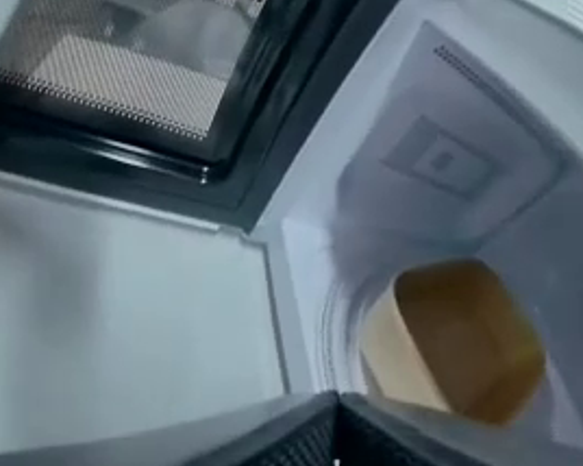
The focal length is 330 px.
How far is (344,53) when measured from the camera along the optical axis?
0.177 m

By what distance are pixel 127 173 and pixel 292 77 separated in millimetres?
135

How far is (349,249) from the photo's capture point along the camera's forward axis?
283 mm

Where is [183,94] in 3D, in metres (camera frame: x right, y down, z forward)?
(-0.071, -0.089, 0.202)

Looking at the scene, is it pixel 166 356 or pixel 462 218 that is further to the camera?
pixel 462 218

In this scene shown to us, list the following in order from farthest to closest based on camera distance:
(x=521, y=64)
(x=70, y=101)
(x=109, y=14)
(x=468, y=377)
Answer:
(x=468, y=377) > (x=70, y=101) > (x=109, y=14) > (x=521, y=64)

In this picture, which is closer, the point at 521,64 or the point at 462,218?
the point at 521,64

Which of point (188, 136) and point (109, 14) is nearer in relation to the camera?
point (109, 14)

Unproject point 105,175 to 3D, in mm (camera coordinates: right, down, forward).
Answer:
(-135, -41, 225)

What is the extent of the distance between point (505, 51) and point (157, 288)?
24.9 centimetres

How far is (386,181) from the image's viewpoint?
0.900ft

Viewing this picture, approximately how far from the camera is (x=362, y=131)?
20.8 centimetres

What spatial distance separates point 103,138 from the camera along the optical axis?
8.31 inches

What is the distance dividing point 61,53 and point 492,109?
292mm

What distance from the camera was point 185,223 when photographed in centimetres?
27.5

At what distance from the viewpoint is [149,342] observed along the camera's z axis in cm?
20.6

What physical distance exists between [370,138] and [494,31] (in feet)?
0.388

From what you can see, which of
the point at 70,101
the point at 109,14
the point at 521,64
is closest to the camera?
the point at 521,64

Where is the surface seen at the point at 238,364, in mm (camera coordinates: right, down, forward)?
(-39, 92, 223)

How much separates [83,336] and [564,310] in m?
0.434

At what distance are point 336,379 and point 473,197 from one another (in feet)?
0.817

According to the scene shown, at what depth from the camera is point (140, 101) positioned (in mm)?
199

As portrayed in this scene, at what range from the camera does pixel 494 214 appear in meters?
0.330
